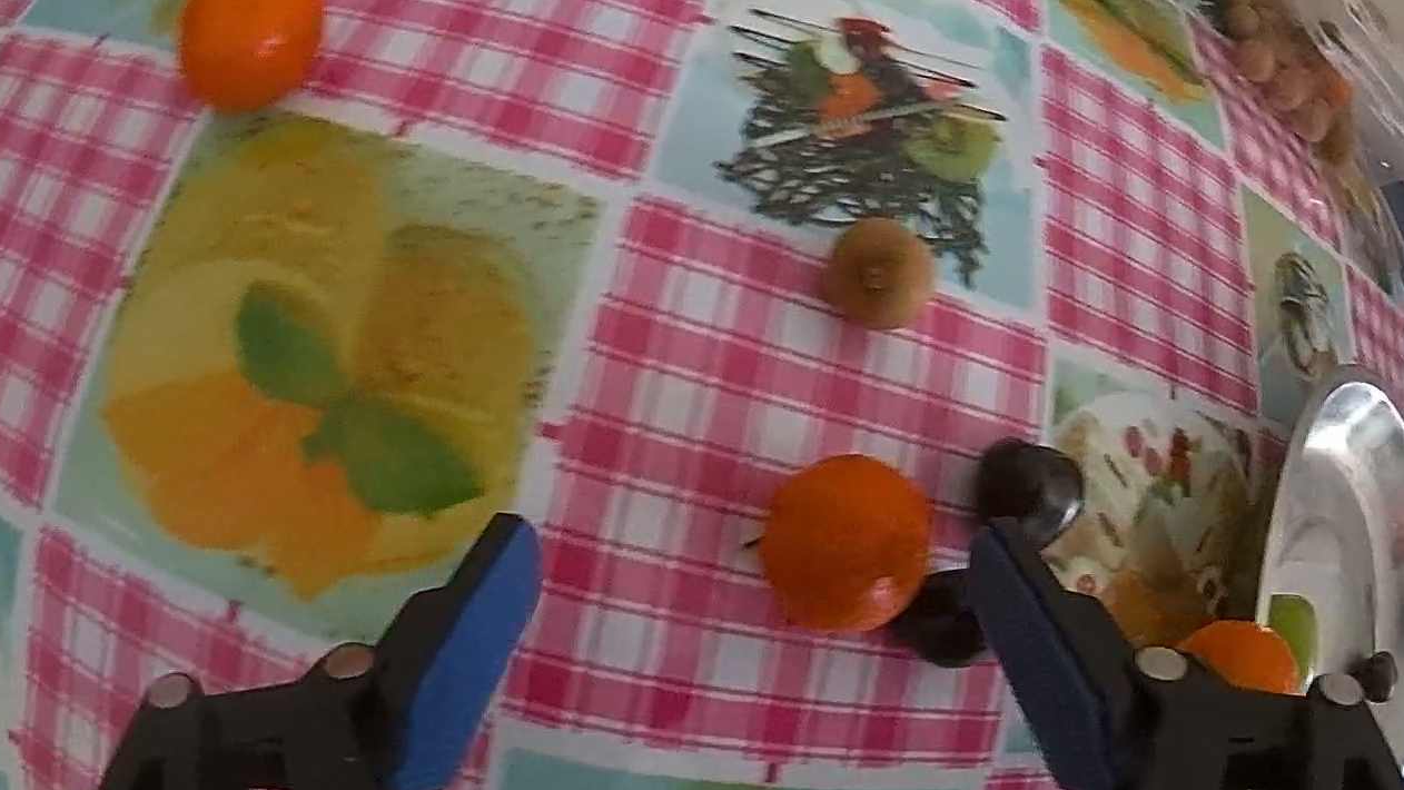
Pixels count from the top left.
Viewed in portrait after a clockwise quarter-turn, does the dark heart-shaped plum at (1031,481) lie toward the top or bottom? bottom
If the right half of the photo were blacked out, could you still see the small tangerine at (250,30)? yes
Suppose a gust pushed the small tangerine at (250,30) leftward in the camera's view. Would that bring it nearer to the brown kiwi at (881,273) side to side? no
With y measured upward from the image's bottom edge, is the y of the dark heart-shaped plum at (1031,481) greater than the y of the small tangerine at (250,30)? no
